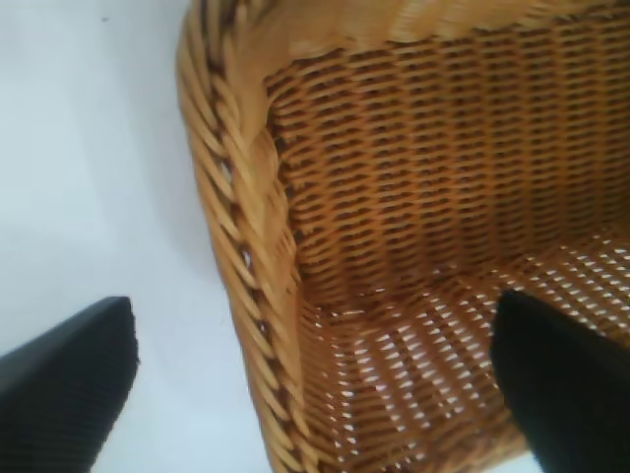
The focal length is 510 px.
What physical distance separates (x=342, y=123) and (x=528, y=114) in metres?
0.098

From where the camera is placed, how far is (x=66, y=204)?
8.53 inches

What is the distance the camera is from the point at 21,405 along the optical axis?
0.079 meters

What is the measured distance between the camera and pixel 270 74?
20.0 cm

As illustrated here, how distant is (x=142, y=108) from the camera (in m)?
0.216

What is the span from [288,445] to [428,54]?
0.170 meters

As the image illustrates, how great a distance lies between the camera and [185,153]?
22.6cm

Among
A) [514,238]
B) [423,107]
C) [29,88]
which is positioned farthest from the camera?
[514,238]

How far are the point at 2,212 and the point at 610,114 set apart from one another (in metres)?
0.289

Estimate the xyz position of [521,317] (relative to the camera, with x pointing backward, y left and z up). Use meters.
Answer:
(-0.110, -0.043, -0.020)

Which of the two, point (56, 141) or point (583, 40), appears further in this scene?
point (583, 40)

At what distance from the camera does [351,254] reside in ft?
0.786

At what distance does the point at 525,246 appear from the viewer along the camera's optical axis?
0.895ft

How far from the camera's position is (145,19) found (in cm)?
20.8

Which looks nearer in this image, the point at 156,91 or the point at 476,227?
the point at 156,91

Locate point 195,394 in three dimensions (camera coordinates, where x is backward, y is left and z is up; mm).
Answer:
(-259, 64, -87)

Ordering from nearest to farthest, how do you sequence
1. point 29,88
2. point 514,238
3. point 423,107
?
point 29,88, point 423,107, point 514,238

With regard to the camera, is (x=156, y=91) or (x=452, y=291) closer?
(x=156, y=91)

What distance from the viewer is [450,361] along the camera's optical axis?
224 millimetres

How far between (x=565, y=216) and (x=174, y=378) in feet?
0.724

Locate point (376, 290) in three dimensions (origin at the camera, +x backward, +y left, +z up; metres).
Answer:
(-0.251, -0.027, -0.033)

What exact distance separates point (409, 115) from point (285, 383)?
0.439ft

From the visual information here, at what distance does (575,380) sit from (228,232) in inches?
3.39
